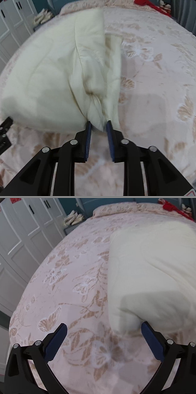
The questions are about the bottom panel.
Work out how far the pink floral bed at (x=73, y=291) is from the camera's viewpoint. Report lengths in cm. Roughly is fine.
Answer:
About 26 cm.
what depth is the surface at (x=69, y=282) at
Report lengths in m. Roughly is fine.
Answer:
About 0.29 m.
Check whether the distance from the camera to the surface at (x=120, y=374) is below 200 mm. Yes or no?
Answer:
Yes.
